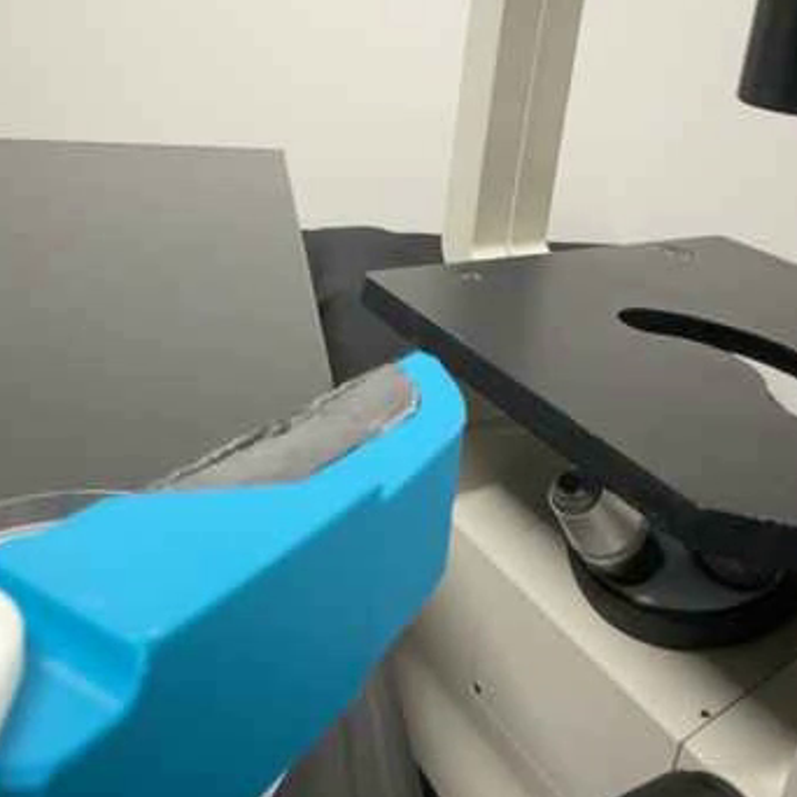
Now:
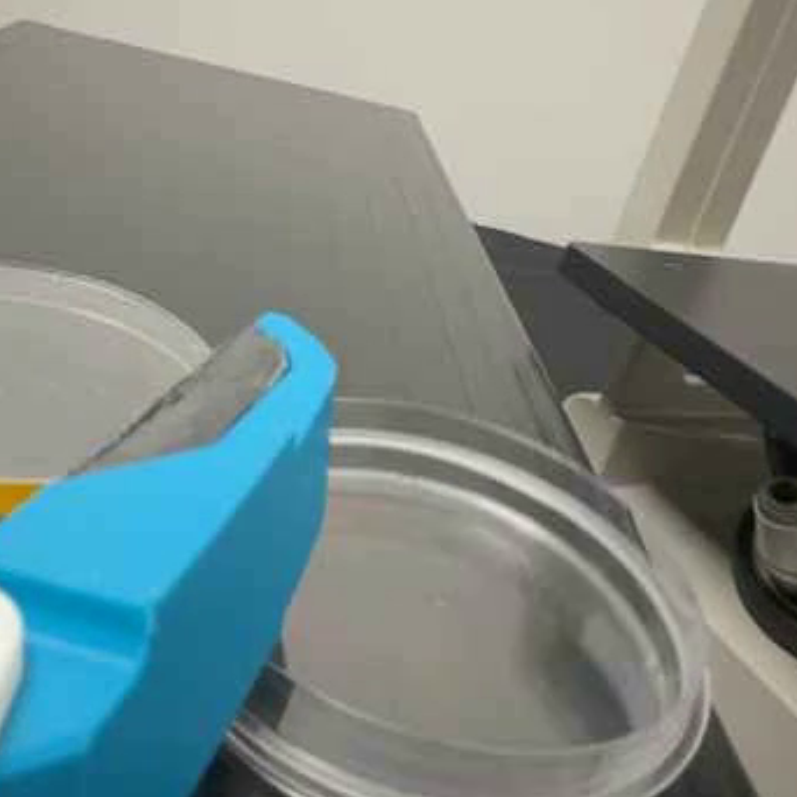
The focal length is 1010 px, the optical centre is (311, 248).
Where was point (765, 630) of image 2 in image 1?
[596, 609]
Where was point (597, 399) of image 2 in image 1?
hidden
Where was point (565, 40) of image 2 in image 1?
[441, 40]
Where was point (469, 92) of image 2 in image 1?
[360, 105]
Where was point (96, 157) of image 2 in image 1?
out of view
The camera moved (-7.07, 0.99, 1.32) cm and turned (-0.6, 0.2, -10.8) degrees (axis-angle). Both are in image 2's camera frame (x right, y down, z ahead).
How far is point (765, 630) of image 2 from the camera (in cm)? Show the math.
In image 1: (596, 609)
Lens distortion: small
With the camera's turn undone = (596, 609) rotated by (0.6, -0.2, 10.8) degrees = (520, 643)
Shift in x = 520 − 765 = -245 px
Pixels from centre = 520 − 311 = 209 px
Depth = (focal length × move right − pixels from centre × move ahead) / shift = (1010 × (-7.07) − 209 × 1.32) / (-245) = (-7140.7 − 275.88) / (-245) = -7416.58 / (-245) = 30.3 cm
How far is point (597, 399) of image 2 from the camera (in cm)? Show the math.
In image 1: hidden, so can't triangulate
Estimated depth ≈ 37.0 cm
